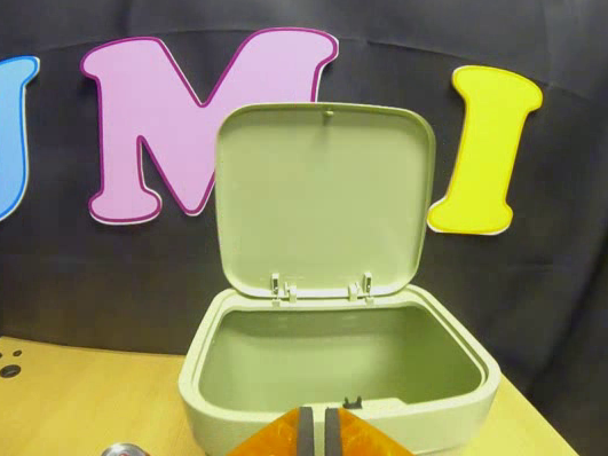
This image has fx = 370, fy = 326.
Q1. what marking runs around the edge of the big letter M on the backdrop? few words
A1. a dark purple outline

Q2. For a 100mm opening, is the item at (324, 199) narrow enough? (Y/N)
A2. N

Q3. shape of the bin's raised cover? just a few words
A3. square-ish with rounded corners

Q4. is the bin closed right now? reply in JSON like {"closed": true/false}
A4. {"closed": false}

